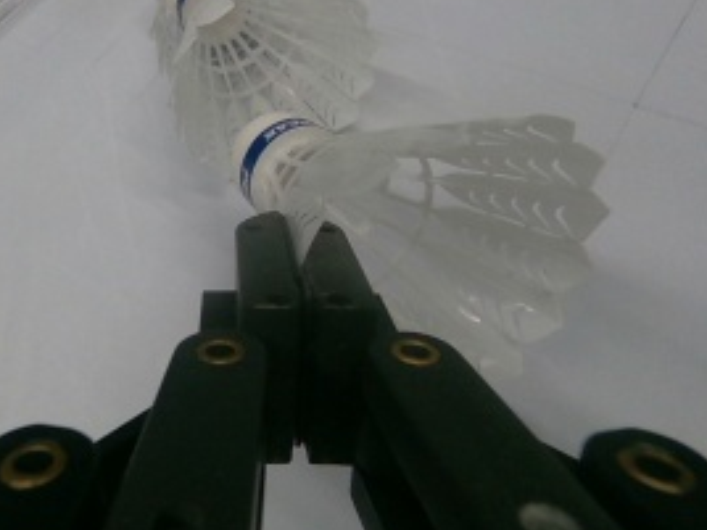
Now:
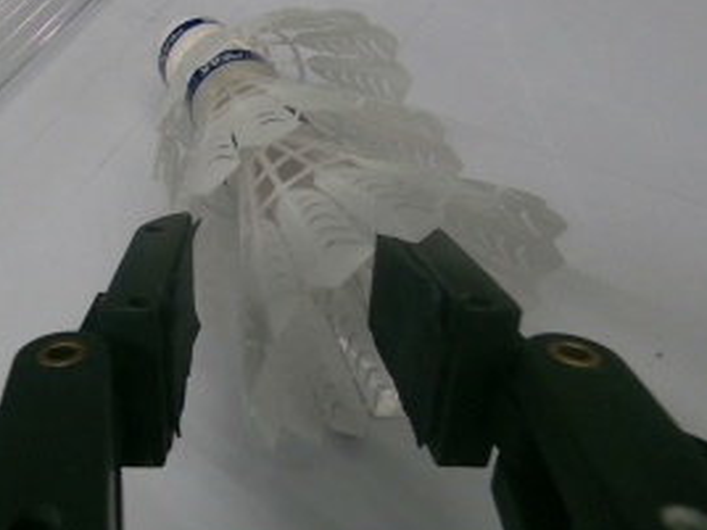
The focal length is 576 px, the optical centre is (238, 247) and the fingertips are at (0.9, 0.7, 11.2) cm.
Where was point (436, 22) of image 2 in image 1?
out of view
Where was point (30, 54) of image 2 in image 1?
out of view
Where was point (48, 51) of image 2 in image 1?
out of view
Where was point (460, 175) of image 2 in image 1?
[369, 56]
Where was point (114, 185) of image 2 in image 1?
[111, 72]
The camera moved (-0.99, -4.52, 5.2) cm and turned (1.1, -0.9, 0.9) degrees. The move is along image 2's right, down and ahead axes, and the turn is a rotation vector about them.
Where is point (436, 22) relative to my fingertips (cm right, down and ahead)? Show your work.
In image 1: out of view, so can't triangulate
Depth by eye ≈ 18.1 cm
Right of the camera = (x − centre x) × depth ÷ focal length = (436 − 238) × 18.1 ÷ 576 = 6.2 cm
Down from the camera = (y − centre y) × depth ÷ focal length = (22 − 247) × 18.1 ÷ 576 = -7.1 cm
From the fingertips = (right, down, depth) − fingertips = (6.2, -7.1, 18.1) − (0.9, 0.7, 11.2) = (5.3, -7.8, 6.9) cm
Between the fingers? no
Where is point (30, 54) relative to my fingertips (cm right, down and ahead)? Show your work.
In image 1: out of view, so can't triangulate
Depth by eye ≈ 21.8 cm
Right of the camera = (x − centre x) × depth ÷ focal length = (30 − 238) × 21.8 ÷ 576 = -7.9 cm
Down from the camera = (y − centre y) × depth ÷ focal length = (54 − 247) × 21.8 ÷ 576 = -7.3 cm
From the fingertips = (right, down, depth) − fingertips = (-7.9, -7.3, 21.8) − (0.9, 0.7, 11.2) = (-8.8, -8.0, 10.6) cm
Between the fingers? no
